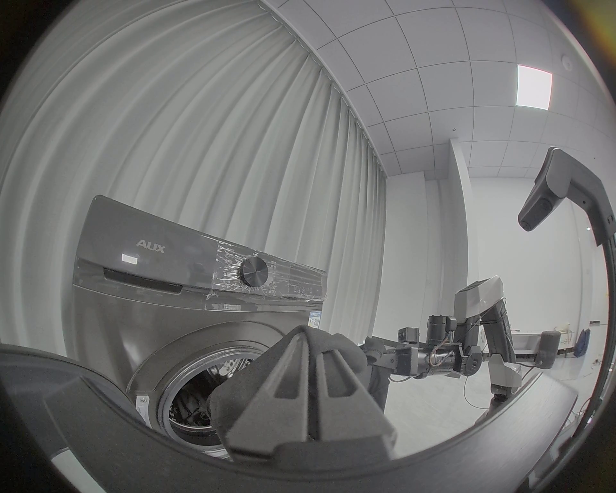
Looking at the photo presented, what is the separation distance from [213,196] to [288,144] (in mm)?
607

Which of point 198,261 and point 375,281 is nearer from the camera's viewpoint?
point 198,261

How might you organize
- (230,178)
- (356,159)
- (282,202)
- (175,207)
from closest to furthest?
(175,207) → (230,178) → (282,202) → (356,159)

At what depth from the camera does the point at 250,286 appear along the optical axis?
0.313m

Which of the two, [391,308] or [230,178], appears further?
[391,308]

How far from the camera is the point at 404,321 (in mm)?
2174

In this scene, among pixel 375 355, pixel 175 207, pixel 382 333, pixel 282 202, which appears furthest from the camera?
pixel 382 333

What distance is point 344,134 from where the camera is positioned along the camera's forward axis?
1633mm

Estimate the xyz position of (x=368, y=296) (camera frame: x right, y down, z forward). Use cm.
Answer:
(79.8, 66.0, 206.8)

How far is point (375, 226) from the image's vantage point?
7.632 feet

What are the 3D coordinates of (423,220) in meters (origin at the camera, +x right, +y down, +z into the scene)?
(1.937, -0.439, 2.446)

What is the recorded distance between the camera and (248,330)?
329mm

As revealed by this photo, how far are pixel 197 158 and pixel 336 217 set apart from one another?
1.098m

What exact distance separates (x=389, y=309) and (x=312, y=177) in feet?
7.466

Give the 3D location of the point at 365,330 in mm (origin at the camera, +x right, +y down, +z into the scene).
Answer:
(783, 1146, 2055)

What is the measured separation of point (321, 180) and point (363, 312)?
5.391 feet

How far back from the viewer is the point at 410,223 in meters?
2.559

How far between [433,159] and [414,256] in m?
1.721

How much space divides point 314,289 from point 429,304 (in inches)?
102.70

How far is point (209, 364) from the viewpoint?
249 mm

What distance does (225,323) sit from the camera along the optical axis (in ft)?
0.935

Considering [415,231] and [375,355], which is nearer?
[375,355]

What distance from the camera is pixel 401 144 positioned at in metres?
2.187
